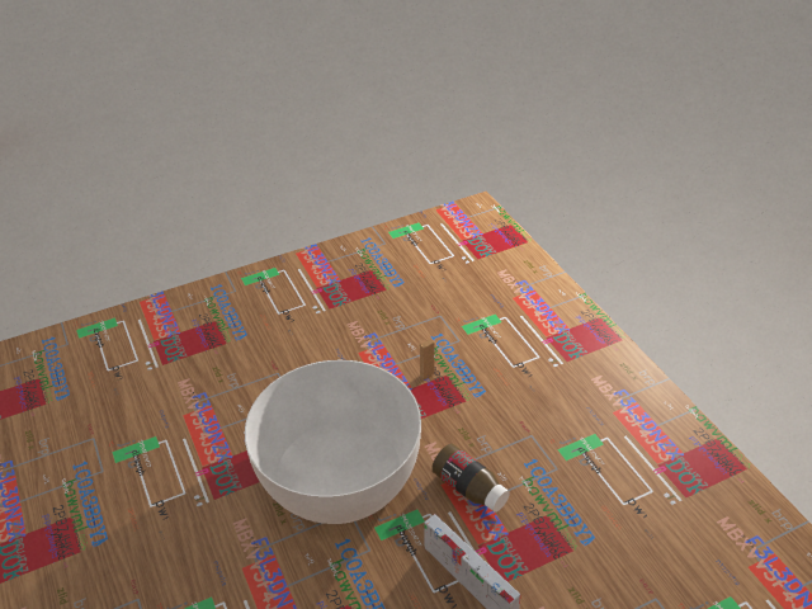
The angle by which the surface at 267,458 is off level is 65°.
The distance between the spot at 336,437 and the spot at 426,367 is 15.9 centimetres.
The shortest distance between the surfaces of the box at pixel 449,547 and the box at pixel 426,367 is 25.6 centimetres.
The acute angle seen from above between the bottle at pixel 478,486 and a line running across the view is 44°.
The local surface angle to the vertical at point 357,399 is 21°.
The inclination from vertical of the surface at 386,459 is 90°.
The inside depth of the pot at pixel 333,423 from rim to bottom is 9.1 centimetres.
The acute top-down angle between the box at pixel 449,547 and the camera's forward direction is 40°.
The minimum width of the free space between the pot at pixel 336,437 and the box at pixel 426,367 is 8.7 centimetres.
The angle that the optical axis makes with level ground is 42°.
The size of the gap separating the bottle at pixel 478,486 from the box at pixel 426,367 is 14.4 centimetres.
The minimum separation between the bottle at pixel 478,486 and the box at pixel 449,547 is 6.0 centimetres.
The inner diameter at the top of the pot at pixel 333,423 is 20.5 centimetres.
